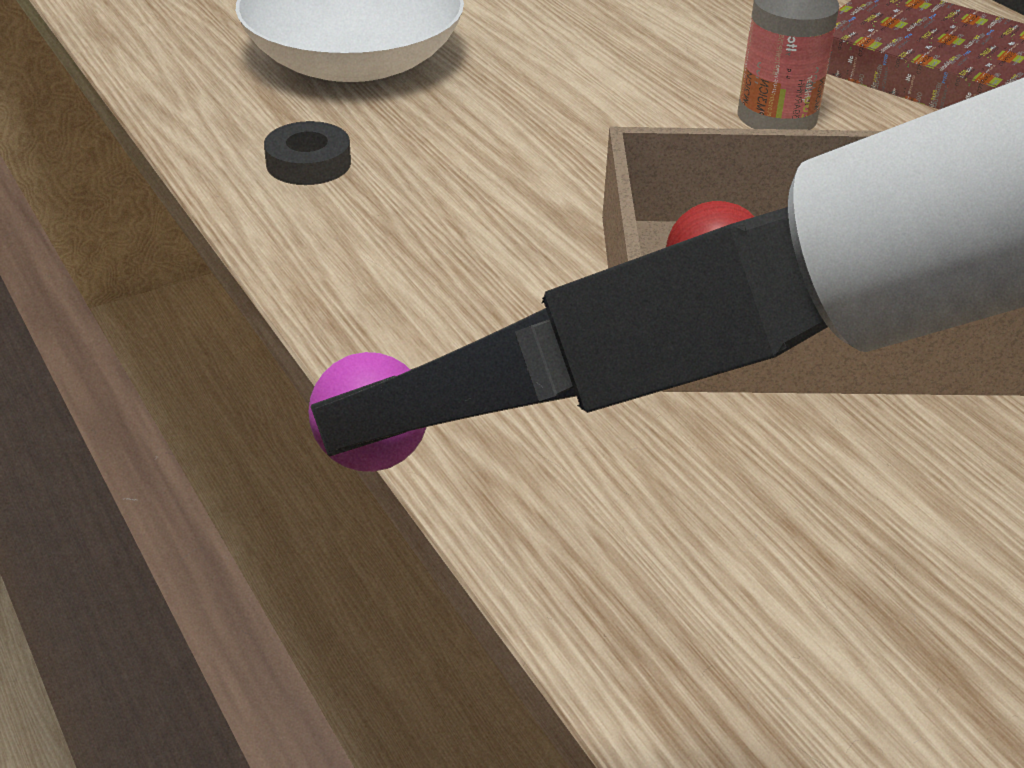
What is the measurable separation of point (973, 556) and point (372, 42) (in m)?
0.72

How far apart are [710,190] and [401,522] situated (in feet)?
1.18

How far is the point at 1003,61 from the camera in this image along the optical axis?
1106 mm

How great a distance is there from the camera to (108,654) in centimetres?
53.9

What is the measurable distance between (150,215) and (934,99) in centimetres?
126.6

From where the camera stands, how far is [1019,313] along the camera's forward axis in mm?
777

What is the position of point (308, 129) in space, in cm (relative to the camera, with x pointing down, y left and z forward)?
(-19.8, 15.8, 102.0)

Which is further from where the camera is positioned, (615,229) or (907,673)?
(615,229)

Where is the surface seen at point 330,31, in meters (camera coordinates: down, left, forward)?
(-0.320, 0.165, 1.189)

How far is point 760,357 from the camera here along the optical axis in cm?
30.8

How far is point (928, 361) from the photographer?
799mm

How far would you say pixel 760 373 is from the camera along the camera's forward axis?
804 mm

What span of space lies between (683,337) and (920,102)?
888 millimetres

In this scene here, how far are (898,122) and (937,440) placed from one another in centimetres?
40.3

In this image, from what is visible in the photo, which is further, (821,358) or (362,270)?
(362,270)

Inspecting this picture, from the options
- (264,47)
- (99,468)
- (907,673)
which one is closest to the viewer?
(99,468)

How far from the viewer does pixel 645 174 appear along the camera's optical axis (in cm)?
93.4

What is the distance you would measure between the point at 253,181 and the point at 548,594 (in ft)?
1.51

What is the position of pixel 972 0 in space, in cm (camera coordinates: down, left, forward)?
(-37.8, -45.4, 129.0)

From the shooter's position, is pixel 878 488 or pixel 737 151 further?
pixel 737 151

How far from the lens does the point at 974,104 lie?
0.31m

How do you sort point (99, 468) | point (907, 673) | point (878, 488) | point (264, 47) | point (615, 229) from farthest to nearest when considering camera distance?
point (264, 47), point (615, 229), point (878, 488), point (907, 673), point (99, 468)

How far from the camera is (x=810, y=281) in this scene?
1.066ft
